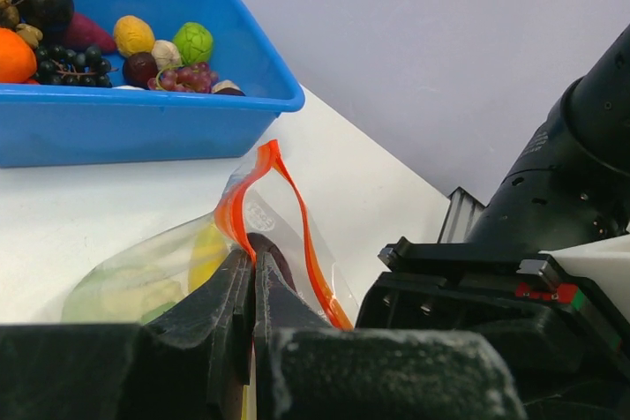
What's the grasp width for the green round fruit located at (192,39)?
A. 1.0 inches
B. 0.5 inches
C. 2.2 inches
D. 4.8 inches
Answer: C.
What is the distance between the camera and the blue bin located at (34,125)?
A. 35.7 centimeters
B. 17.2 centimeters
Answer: A.
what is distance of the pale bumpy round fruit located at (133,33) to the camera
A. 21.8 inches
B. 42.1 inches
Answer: A.
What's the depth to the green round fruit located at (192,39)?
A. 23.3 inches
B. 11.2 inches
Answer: A.
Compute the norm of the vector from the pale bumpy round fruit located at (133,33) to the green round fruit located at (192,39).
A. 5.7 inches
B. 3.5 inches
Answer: B.
